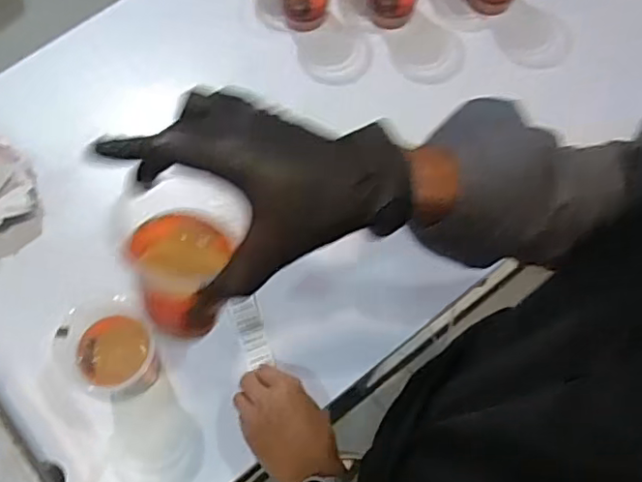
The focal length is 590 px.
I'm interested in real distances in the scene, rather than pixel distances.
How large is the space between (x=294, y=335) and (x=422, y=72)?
0.381m

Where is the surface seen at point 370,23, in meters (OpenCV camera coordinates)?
(0.061, -0.277, 0.817)

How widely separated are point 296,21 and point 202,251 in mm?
465

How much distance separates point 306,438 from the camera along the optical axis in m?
0.507

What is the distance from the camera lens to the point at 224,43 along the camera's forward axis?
30.75 inches

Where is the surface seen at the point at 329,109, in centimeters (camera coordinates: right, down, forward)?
(0.7, -16.6, 79.9)

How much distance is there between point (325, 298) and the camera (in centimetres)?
65.5

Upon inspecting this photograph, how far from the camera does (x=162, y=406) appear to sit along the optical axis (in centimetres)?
60.0

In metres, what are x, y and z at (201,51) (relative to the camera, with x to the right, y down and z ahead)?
(-0.155, -0.234, 0.771)

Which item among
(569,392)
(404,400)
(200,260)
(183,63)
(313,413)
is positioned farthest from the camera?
(183,63)

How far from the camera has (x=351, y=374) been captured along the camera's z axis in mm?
632

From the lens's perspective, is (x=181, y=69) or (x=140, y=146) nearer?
(x=140, y=146)

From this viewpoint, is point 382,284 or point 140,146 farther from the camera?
point 382,284

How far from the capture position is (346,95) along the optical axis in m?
0.789

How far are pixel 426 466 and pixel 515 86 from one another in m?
0.536

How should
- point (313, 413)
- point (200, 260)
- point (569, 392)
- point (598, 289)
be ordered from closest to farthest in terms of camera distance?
point (569, 392)
point (598, 289)
point (200, 260)
point (313, 413)

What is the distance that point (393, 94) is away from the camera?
2.592 ft

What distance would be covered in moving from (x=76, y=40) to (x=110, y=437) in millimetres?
504

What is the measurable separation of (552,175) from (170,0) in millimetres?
574

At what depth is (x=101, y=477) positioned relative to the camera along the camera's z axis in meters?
0.569

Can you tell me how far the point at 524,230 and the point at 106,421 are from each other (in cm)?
45.1

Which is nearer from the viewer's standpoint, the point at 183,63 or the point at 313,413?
the point at 313,413

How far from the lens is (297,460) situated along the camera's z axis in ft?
1.642
